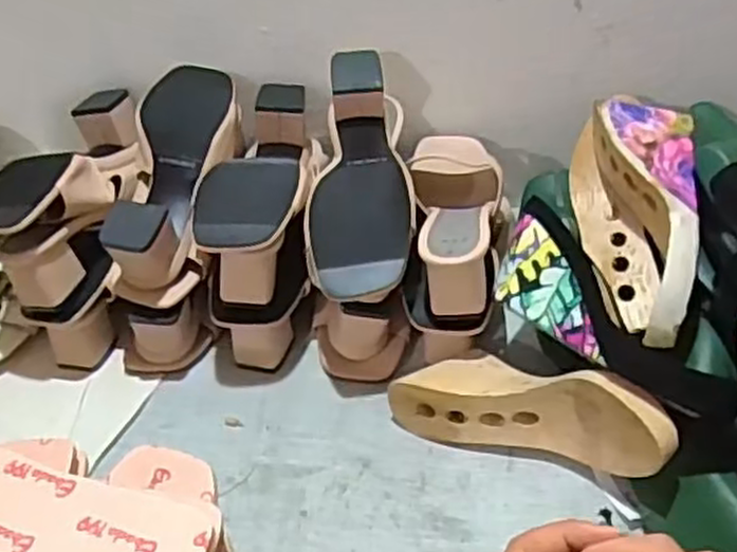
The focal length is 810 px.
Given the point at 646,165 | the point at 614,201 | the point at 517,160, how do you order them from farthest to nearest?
the point at 517,160
the point at 614,201
the point at 646,165

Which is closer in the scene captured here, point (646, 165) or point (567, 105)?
point (646, 165)

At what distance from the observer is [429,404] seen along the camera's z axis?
0.67 m

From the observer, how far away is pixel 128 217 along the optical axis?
26.50 inches

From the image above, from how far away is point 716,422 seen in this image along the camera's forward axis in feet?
1.95

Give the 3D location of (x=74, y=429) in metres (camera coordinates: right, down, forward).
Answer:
(-0.260, 0.136, 0.717)

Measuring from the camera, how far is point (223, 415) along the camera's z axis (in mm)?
730

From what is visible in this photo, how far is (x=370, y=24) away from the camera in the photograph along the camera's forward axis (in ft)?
2.57

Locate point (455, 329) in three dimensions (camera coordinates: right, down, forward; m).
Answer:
(0.074, 0.045, 0.688)

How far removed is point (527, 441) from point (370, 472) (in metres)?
0.13

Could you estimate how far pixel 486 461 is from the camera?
0.67 metres

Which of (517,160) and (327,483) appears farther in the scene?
(517,160)

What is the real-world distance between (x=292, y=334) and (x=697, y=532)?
1.264 feet

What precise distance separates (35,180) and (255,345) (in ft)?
0.80

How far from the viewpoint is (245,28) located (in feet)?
2.63

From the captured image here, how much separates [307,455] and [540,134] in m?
0.39

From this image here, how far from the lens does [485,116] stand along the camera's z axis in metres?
0.81

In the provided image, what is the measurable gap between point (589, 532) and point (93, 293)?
55.4 cm

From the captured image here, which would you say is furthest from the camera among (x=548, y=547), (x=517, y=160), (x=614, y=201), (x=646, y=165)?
(x=517, y=160)

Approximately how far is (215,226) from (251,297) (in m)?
0.07

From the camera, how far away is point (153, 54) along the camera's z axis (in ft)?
2.68

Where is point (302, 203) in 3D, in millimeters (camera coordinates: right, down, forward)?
(-56, -62, 688)
